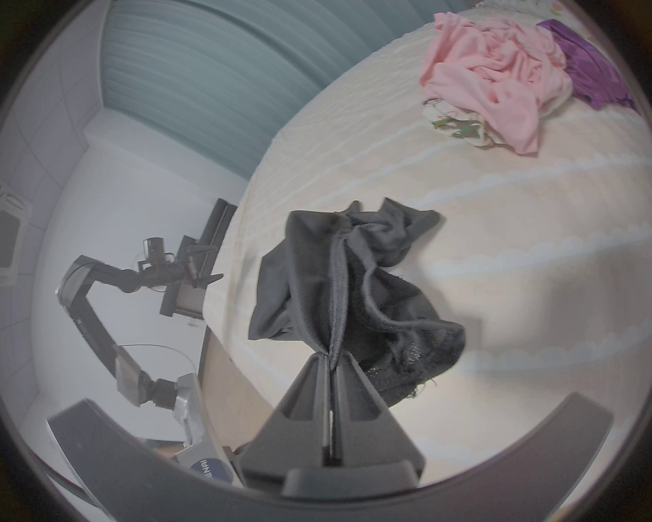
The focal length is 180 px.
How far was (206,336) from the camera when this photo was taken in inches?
83.77

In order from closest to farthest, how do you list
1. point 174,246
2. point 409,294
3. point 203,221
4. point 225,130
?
point 409,294 < point 225,130 < point 174,246 < point 203,221

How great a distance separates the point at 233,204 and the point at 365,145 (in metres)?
2.435

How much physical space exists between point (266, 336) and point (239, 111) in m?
2.037

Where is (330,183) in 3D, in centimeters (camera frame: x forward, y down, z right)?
(32.5, -15.2, 0.9)

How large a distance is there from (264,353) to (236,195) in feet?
8.279

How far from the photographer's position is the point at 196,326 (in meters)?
2.039

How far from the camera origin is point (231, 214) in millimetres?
2200

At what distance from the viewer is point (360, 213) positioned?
0.226 meters

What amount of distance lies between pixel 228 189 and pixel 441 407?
2.746 meters

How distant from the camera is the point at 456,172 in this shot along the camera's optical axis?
150 mm

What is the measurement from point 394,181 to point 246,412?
6.054 ft

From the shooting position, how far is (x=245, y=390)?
49.57 inches

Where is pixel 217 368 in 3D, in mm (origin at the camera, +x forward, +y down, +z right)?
(1768, 1326, -1343)

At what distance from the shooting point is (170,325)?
1.800 m

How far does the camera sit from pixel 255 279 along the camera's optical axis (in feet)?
1.377

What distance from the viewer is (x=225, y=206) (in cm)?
215.6

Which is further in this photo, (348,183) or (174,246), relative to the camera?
(174,246)

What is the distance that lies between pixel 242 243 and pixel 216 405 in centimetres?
224.5

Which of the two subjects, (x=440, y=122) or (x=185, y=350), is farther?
(x=185, y=350)

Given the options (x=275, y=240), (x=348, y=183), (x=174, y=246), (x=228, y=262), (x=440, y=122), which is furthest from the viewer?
(x=174, y=246)

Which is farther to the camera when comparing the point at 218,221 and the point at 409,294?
the point at 218,221

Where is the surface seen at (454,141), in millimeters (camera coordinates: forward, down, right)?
(158, -146, 158)
